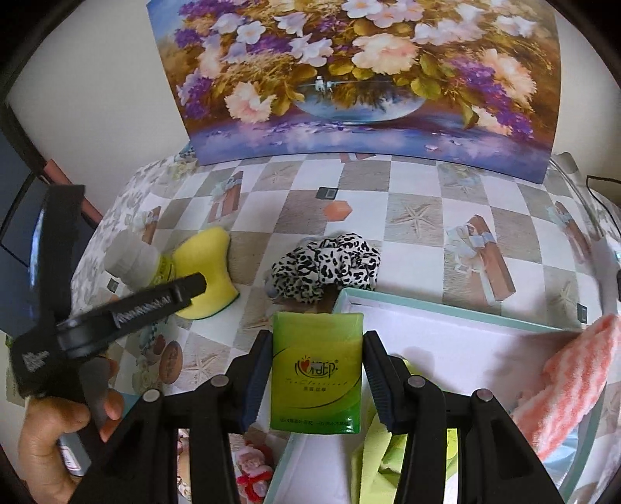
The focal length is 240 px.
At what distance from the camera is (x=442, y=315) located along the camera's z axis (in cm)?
16.7

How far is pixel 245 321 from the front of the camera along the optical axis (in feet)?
0.74

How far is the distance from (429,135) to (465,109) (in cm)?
6.5

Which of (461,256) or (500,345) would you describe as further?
(461,256)

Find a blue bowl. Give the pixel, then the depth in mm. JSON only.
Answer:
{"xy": [362, 110], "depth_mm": 247}

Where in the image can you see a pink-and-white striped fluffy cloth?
(575, 380)

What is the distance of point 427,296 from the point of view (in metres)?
0.19

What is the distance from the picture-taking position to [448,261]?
19.8 centimetres

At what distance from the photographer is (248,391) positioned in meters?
0.07

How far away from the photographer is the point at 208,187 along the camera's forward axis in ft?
1.16

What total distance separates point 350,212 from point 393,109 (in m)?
0.15

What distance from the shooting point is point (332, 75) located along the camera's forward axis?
21.9 cm

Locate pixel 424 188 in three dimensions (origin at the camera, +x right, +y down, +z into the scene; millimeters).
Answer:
(127, -99, 244)

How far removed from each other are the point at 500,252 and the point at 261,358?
236mm

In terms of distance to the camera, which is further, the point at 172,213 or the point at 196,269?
the point at 172,213

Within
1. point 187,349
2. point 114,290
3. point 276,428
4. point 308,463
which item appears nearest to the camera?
point 276,428

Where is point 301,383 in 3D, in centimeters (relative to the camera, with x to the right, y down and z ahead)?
(-0.7, 5.3, 10.6)

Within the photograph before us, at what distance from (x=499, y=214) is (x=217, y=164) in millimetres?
450

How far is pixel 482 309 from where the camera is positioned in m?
0.17
